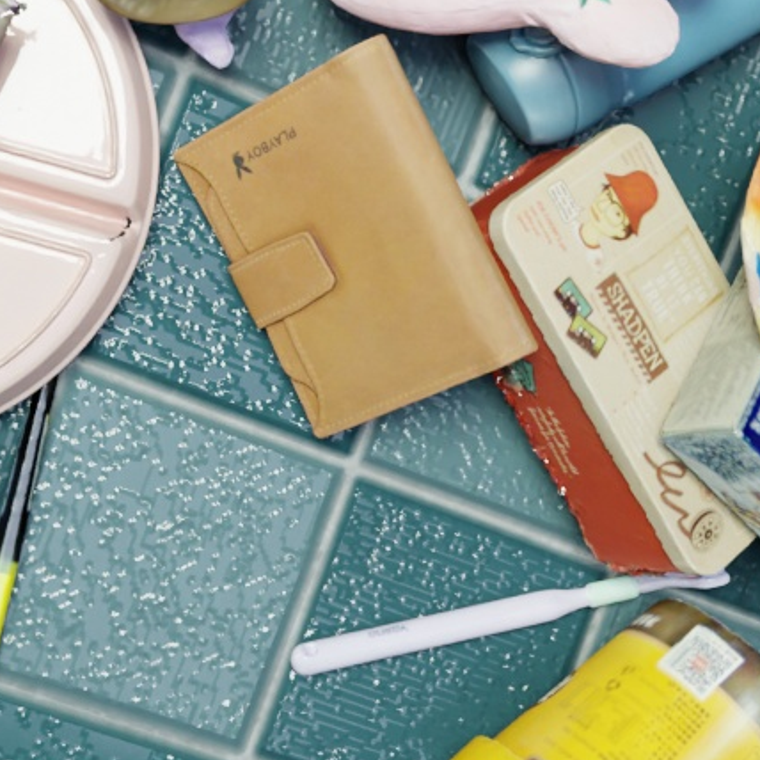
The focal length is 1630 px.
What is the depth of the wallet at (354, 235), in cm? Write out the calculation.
Endpoints: (275, 91), (427, 398)
Real size ≈ 13.2 cm
Size in pixels = sqrt((427 - 275)^2 + (398 - 91)^2) = 343 px
Depth = focal length * real size / size in pixels = 1630 * 13.2 / 343 = 62.7 cm
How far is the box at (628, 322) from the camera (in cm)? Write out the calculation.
Endpoints: (619, 123), (685, 574)
Real size ≈ 18.5 cm
Size in pixels = sqrt((685 - 619)^2 + (574 - 123)^2) = 456 px
Depth = focal length * real size / size in pixels = 1630 * 18.5 / 456 = 66.1 cm
